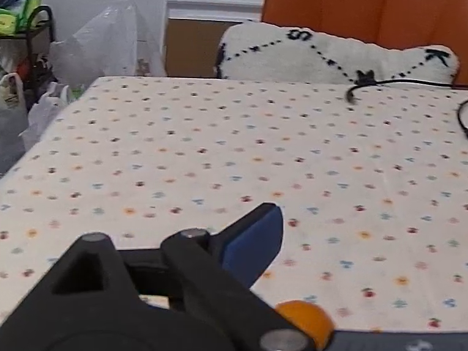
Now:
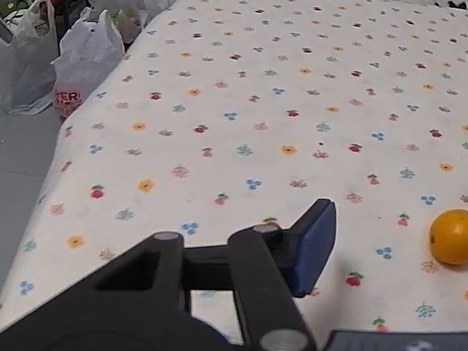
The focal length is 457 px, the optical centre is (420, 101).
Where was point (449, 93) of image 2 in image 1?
[275, 165]
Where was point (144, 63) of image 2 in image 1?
[49, 146]
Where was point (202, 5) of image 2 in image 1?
[103, 95]
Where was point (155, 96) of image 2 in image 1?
[51, 171]
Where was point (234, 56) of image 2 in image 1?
[114, 139]
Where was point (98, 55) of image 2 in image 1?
hidden
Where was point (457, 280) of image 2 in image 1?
hidden
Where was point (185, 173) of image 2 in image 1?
[58, 226]
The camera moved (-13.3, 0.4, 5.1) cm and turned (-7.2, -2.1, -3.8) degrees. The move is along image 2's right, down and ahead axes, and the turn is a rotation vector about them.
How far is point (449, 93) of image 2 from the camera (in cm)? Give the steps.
In image 1: (275, 165)
Lens distortion: too large to triangulate
Estimated depth ≈ 33.1 cm
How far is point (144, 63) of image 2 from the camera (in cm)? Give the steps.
In image 1: (49, 146)
Lens distortion: too large to triangulate
Estimated depth ≈ 26.9 cm
